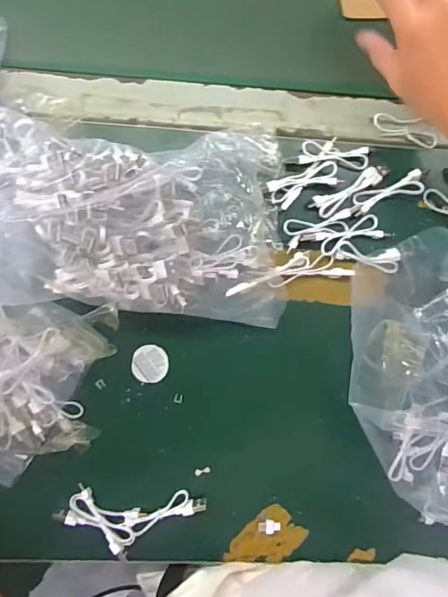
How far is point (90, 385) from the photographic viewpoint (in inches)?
16.08

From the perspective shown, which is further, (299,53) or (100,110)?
(299,53)

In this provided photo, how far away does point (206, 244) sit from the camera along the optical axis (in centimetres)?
41.0

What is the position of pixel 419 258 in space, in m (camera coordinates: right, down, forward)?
(0.180, -0.037, 0.416)

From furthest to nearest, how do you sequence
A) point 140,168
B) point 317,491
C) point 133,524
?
1. point 317,491
2. point 133,524
3. point 140,168

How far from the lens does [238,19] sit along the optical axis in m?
0.561

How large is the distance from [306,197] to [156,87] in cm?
17.2

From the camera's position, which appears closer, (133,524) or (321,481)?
(133,524)

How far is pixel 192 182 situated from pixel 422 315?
227 millimetres

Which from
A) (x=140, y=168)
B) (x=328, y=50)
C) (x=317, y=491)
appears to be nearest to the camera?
(x=140, y=168)

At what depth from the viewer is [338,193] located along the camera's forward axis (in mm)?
418

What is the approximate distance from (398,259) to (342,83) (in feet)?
0.951

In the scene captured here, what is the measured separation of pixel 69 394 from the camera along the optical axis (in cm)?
40.1

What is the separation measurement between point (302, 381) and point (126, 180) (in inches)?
11.35

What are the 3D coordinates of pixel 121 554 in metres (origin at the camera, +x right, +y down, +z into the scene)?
(-0.090, 0.225, 0.396)

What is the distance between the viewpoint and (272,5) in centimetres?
54.6

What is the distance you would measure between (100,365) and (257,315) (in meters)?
0.150

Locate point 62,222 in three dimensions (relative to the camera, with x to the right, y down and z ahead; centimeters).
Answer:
(-11.7, -5.5, 32.5)

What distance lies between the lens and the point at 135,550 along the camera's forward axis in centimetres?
40.5

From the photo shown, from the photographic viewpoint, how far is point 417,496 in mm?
418

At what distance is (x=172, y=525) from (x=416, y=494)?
0.758 ft

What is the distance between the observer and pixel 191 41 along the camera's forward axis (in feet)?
1.897
